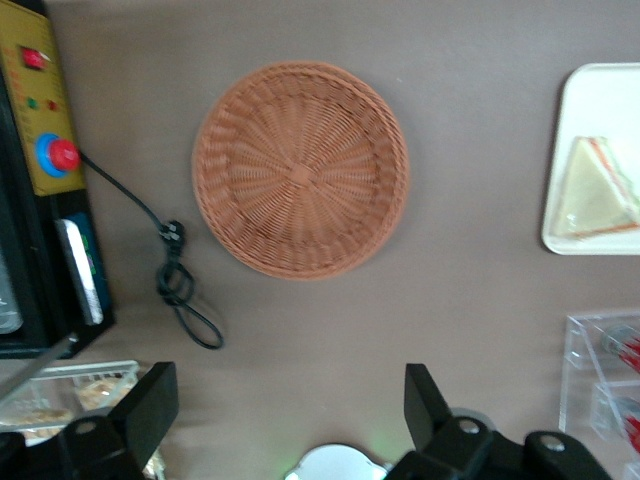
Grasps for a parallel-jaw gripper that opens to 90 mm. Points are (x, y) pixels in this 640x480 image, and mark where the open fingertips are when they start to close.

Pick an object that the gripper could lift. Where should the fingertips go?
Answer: [[152, 285], [200, 272]]

